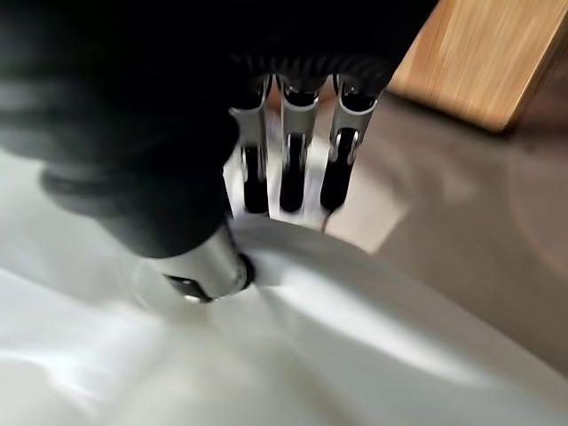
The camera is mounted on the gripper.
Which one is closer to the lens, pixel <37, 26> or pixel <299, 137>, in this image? pixel <37, 26>
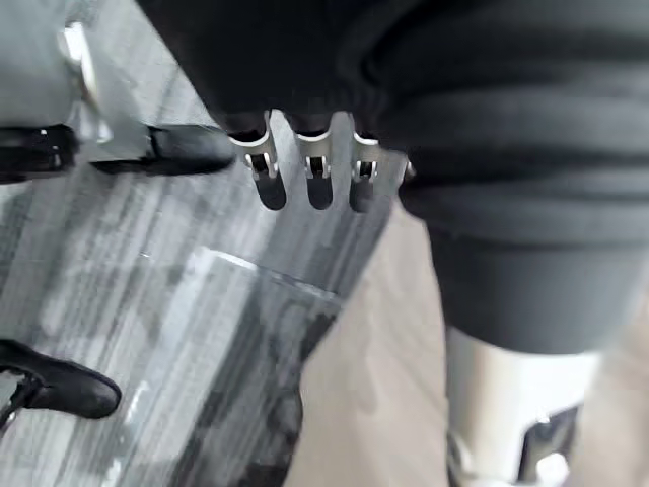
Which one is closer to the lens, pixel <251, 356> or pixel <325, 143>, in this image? pixel <325, 143>
